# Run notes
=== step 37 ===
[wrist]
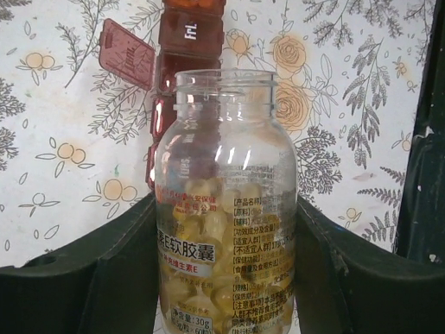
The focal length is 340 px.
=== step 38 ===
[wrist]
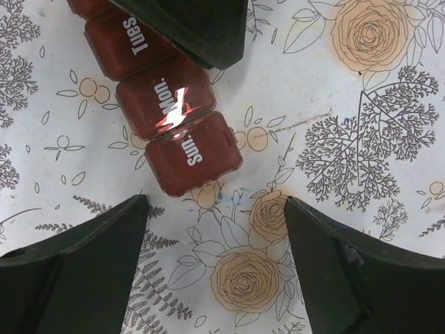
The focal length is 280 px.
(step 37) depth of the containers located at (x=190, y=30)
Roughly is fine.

Its depth is about 0.21m.

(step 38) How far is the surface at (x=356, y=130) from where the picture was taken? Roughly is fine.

About 0.15m from the camera.

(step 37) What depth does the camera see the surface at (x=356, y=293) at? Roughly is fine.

It's 0.07m away.

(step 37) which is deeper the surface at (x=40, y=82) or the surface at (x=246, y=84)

Probably the surface at (x=40, y=82).

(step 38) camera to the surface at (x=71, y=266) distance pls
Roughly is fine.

Close to 0.07m.

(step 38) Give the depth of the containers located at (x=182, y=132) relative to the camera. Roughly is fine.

0.12m from the camera.

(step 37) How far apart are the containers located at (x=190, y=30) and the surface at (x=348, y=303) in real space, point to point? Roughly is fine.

Roughly 0.19m in a straight line.

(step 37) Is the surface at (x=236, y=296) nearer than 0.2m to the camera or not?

yes

